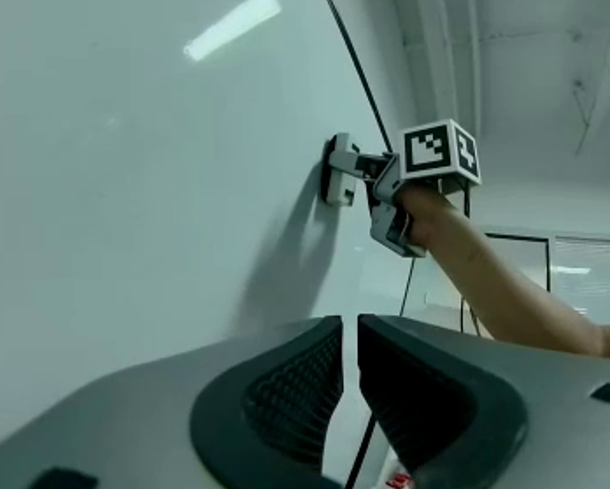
farther from viewpoint the spot at 397,277 vs the eraser located at 342,172	the spot at 397,277
further back: the spot at 195,190 or the spot at 493,74	the spot at 493,74
camera-to-spot at 412,85 distance	206.2cm
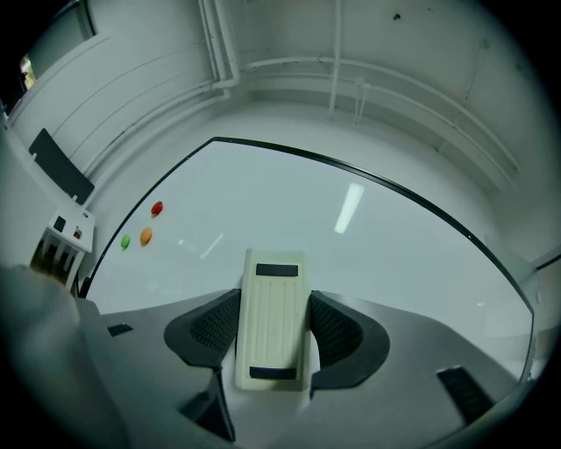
farther from viewpoint the pale eraser located at 273,298 vs the spot at 370,191	the spot at 370,191
further back: the spot at 389,295 or the spot at 194,267	the spot at 194,267
camera-to-spot at 380,171 distance	67.0cm
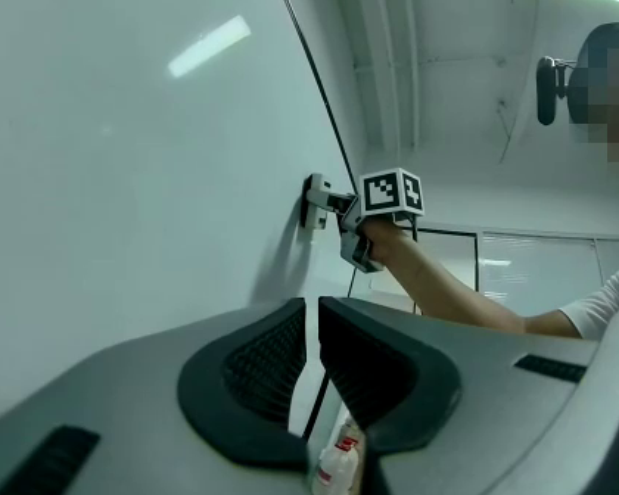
farther from viewpoint the spot at 202,260 vs the spot at 149,187	the spot at 202,260
further back: the spot at 450,177 or the spot at 319,28	the spot at 450,177
camera-to-spot at 289,136 distance	35.5cm
